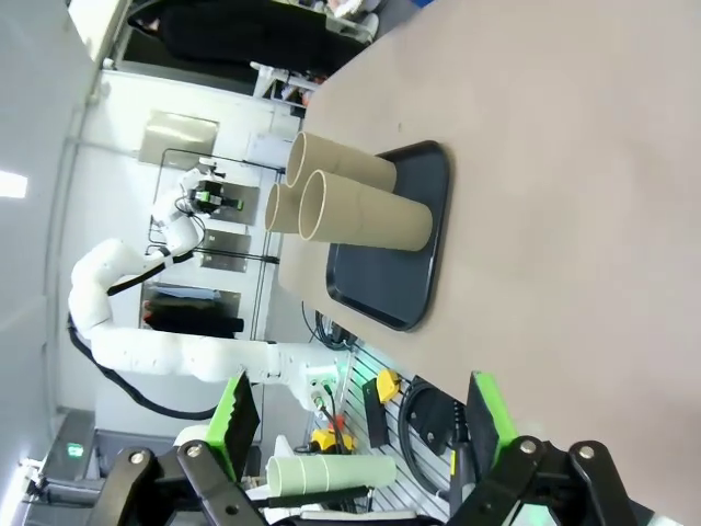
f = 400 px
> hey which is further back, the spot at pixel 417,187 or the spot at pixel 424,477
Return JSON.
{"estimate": "spot at pixel 424,477"}
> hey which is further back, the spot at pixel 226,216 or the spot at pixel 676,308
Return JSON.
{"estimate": "spot at pixel 226,216"}
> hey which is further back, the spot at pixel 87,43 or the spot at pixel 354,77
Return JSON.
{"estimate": "spot at pixel 87,43"}
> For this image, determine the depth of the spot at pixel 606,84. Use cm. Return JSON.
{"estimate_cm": 28.3}
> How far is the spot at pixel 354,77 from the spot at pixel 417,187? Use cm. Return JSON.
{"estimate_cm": 44.3}
